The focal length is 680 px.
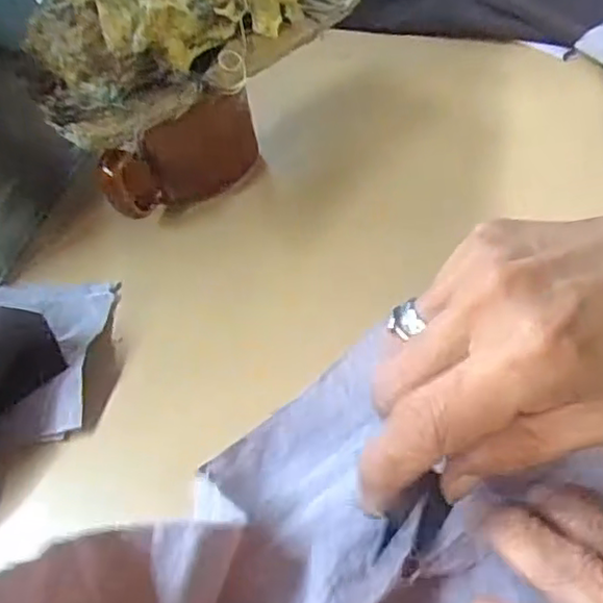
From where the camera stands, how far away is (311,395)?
0.253 meters

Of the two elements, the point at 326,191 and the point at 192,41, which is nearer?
the point at 192,41

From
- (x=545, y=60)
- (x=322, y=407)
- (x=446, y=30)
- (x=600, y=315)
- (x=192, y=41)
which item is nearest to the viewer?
(x=600, y=315)

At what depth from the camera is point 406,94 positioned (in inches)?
16.70

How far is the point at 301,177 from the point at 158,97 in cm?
10.1

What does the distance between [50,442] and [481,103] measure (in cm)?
30.2

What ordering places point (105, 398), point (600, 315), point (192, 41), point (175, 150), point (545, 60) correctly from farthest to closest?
point (545, 60) > point (175, 150) > point (192, 41) > point (105, 398) > point (600, 315)

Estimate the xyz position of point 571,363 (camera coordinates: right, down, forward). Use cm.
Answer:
(6.6, 1.5, 16.1)

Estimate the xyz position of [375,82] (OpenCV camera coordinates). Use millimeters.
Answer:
(48, -138, 438)

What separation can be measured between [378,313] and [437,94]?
6.30 inches

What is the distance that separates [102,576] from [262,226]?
0.707ft

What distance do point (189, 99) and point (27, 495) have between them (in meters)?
0.173

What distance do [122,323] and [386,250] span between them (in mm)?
138

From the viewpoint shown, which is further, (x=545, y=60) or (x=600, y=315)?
(x=545, y=60)

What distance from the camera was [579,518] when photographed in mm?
186

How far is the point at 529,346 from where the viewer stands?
0.161 meters

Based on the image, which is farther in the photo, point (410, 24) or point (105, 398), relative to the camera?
point (410, 24)

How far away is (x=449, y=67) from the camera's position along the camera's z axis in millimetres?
440

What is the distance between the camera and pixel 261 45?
0.327m

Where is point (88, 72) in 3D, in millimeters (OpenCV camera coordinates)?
(-88, -95, 304)

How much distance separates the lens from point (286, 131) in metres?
0.405

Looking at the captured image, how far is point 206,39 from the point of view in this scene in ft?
1.038

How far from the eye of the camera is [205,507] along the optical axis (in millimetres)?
218
